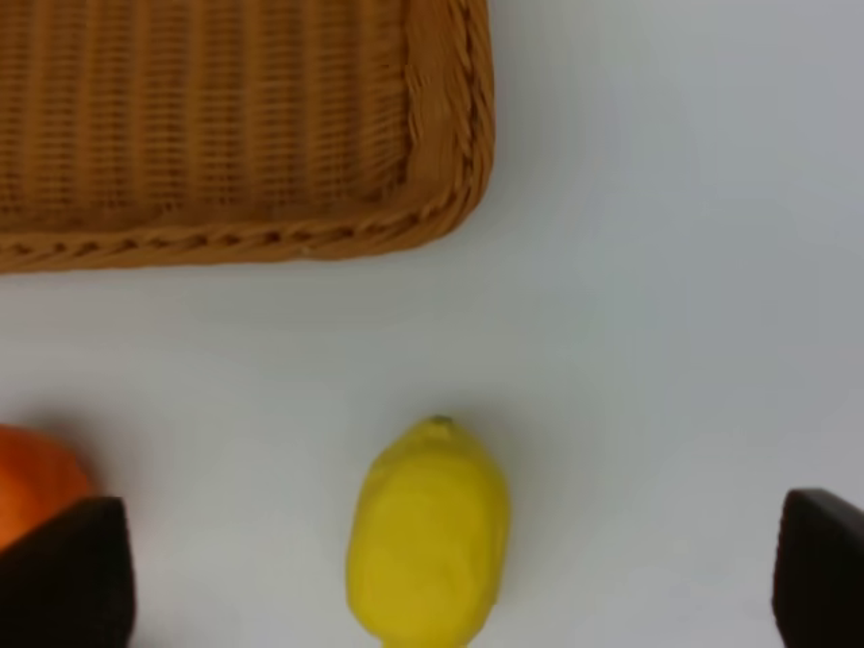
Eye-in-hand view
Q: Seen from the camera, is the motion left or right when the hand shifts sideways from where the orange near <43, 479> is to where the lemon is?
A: right
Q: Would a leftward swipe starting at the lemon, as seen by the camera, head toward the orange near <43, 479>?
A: yes
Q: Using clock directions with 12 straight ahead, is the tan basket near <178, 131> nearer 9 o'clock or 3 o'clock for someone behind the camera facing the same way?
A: 9 o'clock
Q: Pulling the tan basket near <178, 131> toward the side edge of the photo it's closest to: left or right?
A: left
